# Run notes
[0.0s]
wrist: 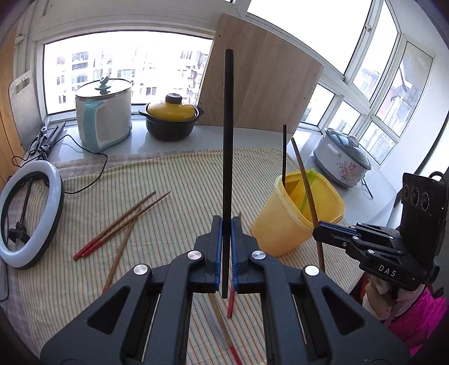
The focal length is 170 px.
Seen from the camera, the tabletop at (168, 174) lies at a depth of 386 millimetres.
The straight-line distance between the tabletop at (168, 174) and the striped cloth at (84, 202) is 205 millimetres.
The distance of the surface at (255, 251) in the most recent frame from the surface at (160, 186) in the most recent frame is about 316 millimetres.
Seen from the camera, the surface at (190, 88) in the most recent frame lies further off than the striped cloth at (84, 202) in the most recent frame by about 335 millimetres.
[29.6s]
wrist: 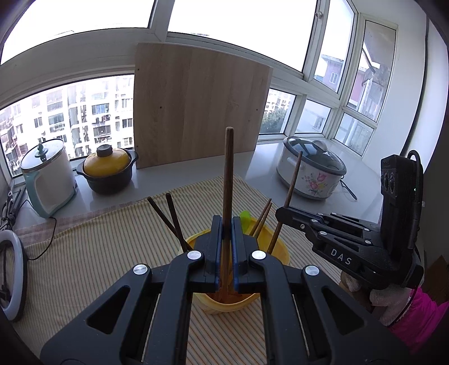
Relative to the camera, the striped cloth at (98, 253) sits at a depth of 271 millimetres.
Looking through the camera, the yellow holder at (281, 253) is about 233 millimetres away.
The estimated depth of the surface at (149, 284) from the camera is 61 millimetres.
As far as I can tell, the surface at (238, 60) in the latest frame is 530 millimetres from the camera.
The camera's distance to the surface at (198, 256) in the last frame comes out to 77 millimetres.
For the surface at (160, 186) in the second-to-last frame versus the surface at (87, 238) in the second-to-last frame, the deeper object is the surface at (160, 186) in the second-to-last frame.
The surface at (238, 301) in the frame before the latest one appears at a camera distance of 232 millimetres.
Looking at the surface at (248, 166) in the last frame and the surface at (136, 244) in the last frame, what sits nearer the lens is the surface at (136, 244) in the last frame.
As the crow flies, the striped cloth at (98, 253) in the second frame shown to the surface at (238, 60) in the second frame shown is 726 millimetres.
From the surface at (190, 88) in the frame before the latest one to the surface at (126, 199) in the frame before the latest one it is 489 millimetres.
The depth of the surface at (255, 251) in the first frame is 80 millimetres.
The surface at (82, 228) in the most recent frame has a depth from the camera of 300 millimetres.
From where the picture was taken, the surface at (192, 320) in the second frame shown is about 221 millimetres away.
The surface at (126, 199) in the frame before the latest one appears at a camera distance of 302 millimetres.
